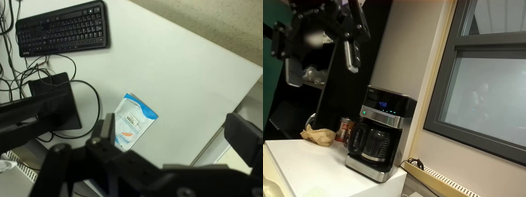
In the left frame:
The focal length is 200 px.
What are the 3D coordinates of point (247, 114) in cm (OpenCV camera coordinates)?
(30.3, 4.4, 52.6)

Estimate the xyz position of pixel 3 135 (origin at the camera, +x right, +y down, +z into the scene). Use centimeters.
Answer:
(-43.8, 12.8, 69.1)

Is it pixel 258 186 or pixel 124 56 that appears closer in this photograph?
pixel 258 186

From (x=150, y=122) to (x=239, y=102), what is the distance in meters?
0.29

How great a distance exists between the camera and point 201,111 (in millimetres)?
621

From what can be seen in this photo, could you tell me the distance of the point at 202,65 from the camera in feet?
1.93

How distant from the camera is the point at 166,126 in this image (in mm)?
687

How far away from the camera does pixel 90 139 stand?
117mm

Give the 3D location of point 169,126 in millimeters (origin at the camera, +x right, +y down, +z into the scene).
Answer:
(130, 96, 680)

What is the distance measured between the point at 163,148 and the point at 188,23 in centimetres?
91.6

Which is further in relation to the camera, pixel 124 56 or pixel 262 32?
pixel 262 32

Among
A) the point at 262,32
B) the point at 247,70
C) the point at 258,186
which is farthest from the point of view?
the point at 262,32

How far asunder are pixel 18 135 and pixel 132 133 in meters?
0.42

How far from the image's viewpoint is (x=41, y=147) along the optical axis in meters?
1.02

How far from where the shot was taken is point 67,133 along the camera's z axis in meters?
0.92

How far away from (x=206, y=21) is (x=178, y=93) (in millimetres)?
823

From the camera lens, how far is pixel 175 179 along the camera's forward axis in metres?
0.08

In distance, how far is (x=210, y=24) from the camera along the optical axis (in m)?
1.24

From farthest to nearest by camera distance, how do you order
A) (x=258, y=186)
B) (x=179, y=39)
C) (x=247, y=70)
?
(x=179, y=39) → (x=247, y=70) → (x=258, y=186)

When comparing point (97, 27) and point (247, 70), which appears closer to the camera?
point (247, 70)

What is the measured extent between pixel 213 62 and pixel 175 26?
0.15 m

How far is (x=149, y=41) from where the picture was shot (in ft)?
2.11

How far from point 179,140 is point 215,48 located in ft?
1.03
